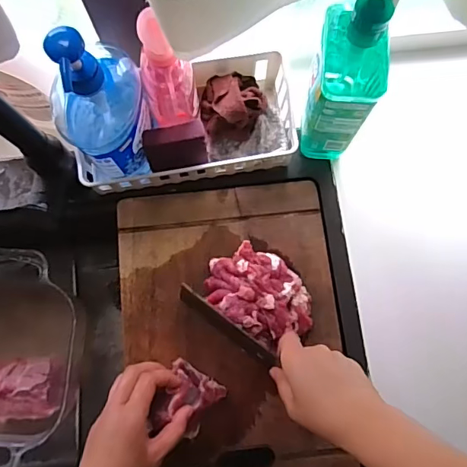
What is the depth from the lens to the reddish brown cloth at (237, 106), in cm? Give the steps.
Edge pixels: (235, 71), (235, 141)
Real size parallel to the image plane ≈ 8.8 cm
Size in the image = 141 − 71 = 70 px
Focal length ≈ 460 px
Depth = focal length × real size / size in the image = 460 × 8.8 / 70 = 57.8 cm
